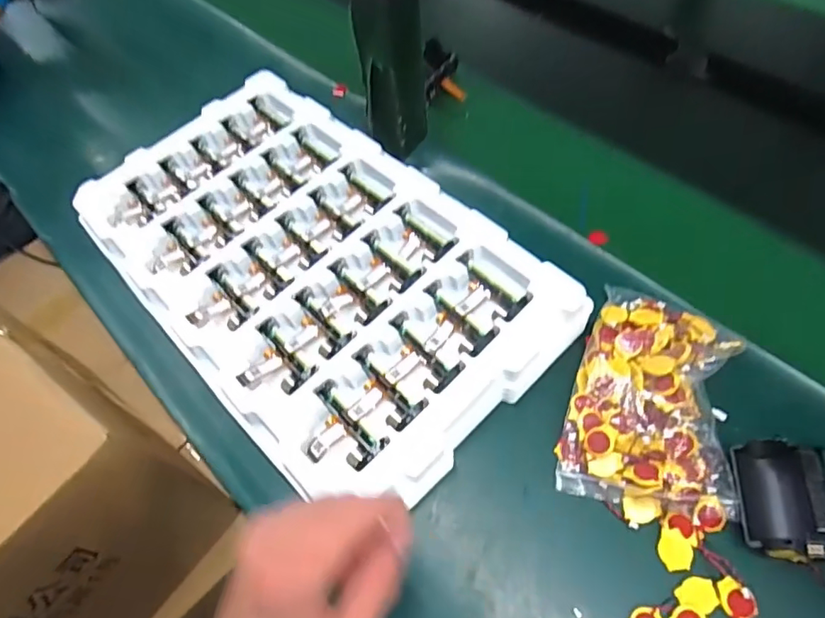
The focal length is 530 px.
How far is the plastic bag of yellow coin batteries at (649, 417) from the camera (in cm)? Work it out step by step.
Opposite edges: (619, 287), (619, 504)
Real size ~ 15.9 cm
Size in the image = 504 - 287 = 217 px
Depth = focal length * real size / size in the image = 530 * 15.9 / 217 = 38.8 cm
